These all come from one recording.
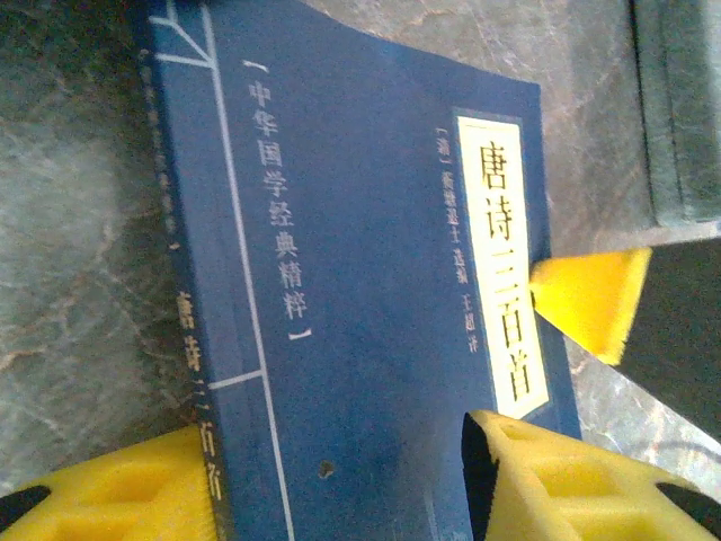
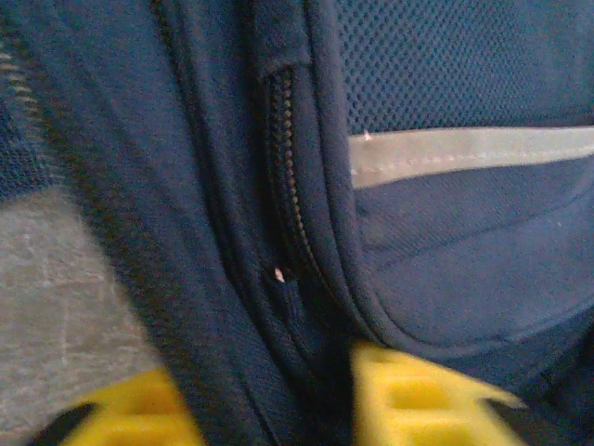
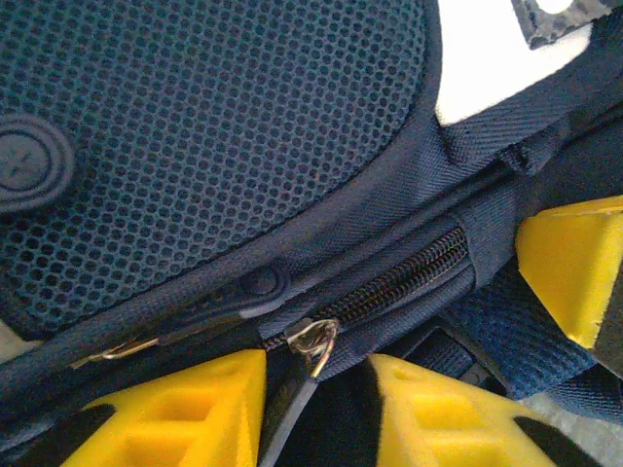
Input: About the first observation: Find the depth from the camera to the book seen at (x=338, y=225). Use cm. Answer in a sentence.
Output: It's 9.1 centimetres away.
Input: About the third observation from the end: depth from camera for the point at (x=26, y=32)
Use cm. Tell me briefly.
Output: Roughly 8.0 centimetres from the viewpoint.
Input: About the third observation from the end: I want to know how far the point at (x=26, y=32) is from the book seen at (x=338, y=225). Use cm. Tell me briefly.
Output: Roughly 6.7 centimetres in a straight line.
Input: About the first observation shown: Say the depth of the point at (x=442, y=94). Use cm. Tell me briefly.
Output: About 12.1 centimetres.
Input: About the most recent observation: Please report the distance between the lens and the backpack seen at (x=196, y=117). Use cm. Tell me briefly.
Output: Estimated at 7.0 centimetres.
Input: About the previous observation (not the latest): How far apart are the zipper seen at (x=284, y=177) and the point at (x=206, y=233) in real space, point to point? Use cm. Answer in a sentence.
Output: I get 1.8 centimetres.
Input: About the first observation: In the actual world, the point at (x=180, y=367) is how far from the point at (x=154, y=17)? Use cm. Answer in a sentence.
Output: I'd say 6.5 centimetres.
